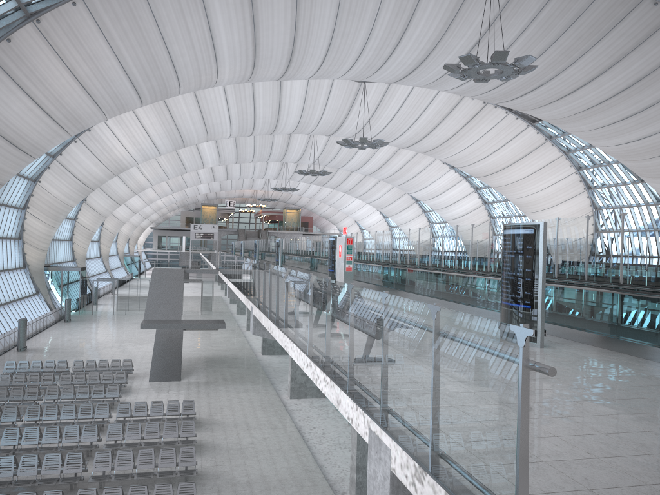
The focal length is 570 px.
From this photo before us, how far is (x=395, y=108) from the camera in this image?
47.2 m

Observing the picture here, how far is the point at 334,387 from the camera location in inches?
236

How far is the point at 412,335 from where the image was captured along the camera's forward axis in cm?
391

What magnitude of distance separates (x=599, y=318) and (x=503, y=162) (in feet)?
150

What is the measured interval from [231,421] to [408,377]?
18121 mm

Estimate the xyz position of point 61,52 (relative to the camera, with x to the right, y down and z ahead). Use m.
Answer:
(-11.50, -8.35, 24.49)

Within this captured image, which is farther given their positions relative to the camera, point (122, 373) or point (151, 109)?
point (151, 109)

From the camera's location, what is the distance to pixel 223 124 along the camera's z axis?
46.6m

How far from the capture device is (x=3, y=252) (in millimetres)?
39807

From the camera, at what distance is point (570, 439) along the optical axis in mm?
4320

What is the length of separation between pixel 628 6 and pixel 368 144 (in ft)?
62.4

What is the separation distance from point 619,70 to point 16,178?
3801 centimetres

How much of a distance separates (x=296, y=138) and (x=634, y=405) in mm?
60097

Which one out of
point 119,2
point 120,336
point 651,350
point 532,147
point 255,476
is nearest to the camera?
point 651,350

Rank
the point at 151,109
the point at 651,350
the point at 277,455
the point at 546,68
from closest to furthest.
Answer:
the point at 651,350, the point at 277,455, the point at 546,68, the point at 151,109

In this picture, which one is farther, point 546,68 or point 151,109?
point 151,109

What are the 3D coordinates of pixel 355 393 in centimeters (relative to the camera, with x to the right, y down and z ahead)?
(23, 133, 521)

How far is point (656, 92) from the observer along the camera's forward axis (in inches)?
1284

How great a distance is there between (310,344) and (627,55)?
30655 millimetres

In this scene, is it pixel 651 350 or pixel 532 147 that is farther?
pixel 532 147

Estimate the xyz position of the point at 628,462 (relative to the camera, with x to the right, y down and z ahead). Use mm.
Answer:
(2024, 1459, 3880)

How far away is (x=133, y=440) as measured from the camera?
18.4 metres

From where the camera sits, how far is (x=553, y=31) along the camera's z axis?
2952 centimetres
